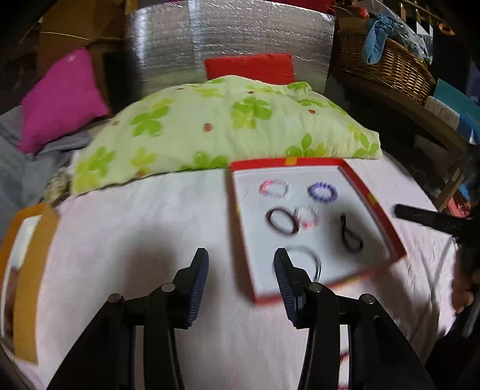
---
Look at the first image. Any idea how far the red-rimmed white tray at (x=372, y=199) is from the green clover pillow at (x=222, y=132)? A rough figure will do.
Approx. 333 mm.
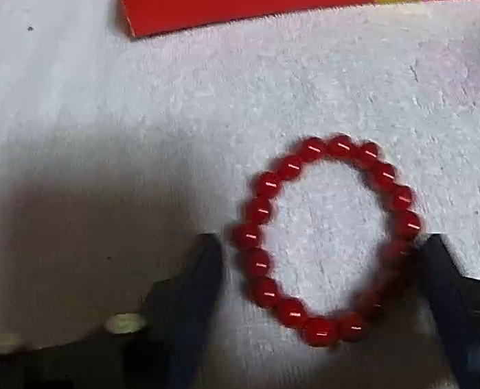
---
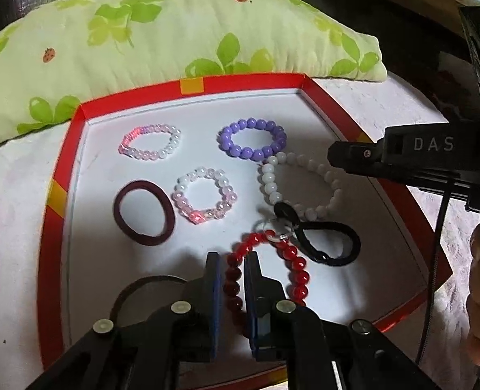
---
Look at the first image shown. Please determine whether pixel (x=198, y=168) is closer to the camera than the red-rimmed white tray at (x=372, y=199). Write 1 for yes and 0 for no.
0
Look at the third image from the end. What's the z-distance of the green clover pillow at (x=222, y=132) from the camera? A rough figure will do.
Approx. 355 mm.
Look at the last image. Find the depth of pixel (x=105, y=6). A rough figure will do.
Approx. 226 mm.
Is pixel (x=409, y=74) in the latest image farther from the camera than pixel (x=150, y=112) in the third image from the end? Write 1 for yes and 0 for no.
1
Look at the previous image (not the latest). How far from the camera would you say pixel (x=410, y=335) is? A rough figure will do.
Approx. 113 mm.
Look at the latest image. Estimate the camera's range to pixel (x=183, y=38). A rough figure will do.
Approx. 246 mm.
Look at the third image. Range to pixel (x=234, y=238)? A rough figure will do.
Approx. 161 mm.
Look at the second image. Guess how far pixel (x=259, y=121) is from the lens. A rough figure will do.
Approx. 152 mm.
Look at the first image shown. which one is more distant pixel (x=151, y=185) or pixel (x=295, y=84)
Pixel (x=295, y=84).
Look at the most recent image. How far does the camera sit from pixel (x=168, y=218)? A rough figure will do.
Approx. 164 mm.
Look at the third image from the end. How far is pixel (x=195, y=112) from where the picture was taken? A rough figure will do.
Approx. 352 mm.
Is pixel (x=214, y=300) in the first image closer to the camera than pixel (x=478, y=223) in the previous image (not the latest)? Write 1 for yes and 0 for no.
0
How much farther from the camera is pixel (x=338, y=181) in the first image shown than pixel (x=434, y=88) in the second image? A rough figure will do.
210 mm.
